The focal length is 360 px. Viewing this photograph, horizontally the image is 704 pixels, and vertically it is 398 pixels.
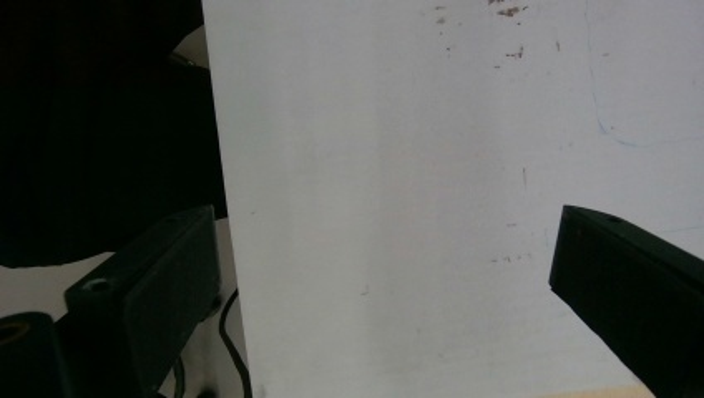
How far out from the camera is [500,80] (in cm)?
28.5

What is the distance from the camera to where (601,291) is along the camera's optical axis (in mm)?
81

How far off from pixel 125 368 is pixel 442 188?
25.6cm

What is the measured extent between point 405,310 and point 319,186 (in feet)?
0.402

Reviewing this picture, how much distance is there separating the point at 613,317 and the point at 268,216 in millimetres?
244

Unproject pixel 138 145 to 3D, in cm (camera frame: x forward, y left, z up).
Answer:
(38.6, 22.9, 5.7)

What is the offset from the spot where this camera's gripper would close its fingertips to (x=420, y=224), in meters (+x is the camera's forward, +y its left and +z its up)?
(0.177, -0.047, -0.015)

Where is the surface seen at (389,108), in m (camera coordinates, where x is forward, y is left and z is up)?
(0.285, -0.030, 0.071)

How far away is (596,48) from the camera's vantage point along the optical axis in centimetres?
28.5

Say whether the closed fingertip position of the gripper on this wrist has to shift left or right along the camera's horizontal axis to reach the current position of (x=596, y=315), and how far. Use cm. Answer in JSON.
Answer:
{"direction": "right", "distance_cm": 4.8}

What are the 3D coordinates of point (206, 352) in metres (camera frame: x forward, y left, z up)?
(0.957, 0.385, -0.411)

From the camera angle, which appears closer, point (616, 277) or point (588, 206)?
point (616, 277)

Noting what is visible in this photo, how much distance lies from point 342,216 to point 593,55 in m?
0.237

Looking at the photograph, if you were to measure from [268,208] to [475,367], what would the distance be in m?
0.214

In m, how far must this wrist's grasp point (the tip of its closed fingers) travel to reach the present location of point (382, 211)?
0.177

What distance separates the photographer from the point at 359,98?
285 millimetres

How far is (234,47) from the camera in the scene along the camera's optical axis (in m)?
0.282

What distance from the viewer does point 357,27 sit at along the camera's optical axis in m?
0.282

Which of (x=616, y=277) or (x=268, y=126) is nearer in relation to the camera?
(x=616, y=277)

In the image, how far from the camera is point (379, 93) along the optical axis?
11.20 inches

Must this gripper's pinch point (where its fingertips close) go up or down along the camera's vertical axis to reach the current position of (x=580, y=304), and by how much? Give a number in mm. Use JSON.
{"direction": "down", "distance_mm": 20}

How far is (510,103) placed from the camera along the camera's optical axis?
286mm

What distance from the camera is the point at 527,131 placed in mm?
287

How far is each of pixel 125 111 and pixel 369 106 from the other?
0.272 m
